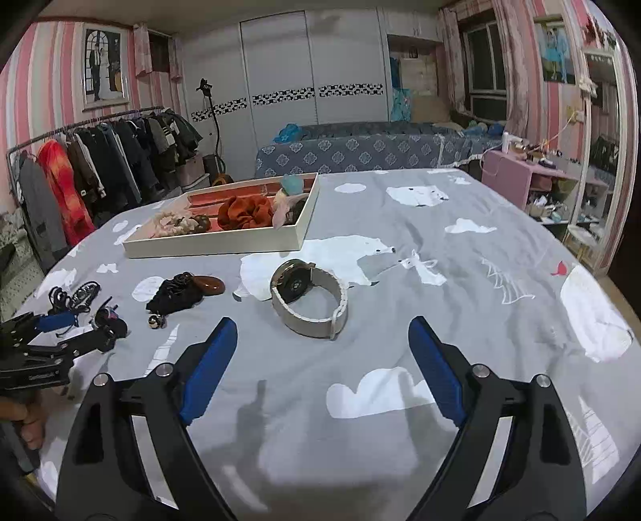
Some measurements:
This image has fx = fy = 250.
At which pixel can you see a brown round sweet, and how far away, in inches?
I can't find the brown round sweet in this picture.

How far is the surface at (326, 141) from the surface at (419, 63)? Answer in inches.
Approximately 112.4 in

depth of the beige-strapped watch
Answer in inches.
Approximately 9.1 in

Estimate, in the real 3D scene, the distance from the surface at (375, 95) to the pink desk at (517, 176). Answer in inches.
Approximately 100.2 in

How far off is the surface at (484, 116) from the surface at (404, 295)? Answer in inches.
Approximately 136.9 in

